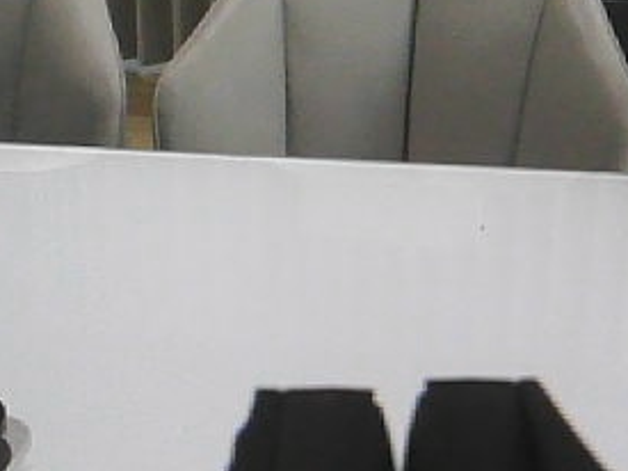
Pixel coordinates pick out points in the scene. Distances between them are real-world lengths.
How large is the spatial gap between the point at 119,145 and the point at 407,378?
0.62m

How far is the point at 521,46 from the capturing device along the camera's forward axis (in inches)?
44.23

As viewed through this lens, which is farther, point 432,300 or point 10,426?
point 432,300

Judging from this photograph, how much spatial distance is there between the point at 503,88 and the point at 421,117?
97mm

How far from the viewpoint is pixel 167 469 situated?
498mm

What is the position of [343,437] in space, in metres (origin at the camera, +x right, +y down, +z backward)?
(0.003, 0.018, -0.104)

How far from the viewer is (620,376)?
57.9 cm

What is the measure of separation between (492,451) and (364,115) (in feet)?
3.61

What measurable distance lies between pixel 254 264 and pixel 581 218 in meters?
0.24

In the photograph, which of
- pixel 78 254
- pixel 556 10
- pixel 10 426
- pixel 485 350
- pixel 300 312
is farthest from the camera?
pixel 556 10

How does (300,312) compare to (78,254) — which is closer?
(300,312)

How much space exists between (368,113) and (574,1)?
0.24 metres

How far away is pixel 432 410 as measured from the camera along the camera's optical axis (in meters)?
0.11

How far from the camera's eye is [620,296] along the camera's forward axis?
0.67 metres

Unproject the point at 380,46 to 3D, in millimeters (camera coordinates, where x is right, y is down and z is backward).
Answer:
(70, -200, -1181)

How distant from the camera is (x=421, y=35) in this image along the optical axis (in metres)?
1.18

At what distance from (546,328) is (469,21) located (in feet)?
1.93

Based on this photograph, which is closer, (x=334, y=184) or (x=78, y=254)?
(x=78, y=254)

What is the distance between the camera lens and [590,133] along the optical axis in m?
1.05

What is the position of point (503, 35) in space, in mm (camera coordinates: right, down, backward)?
(194, -204, -1132)

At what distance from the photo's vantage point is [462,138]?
1.16 metres

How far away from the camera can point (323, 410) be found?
109 mm

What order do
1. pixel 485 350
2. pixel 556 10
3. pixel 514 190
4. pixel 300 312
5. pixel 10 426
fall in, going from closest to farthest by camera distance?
1. pixel 10 426
2. pixel 485 350
3. pixel 300 312
4. pixel 514 190
5. pixel 556 10
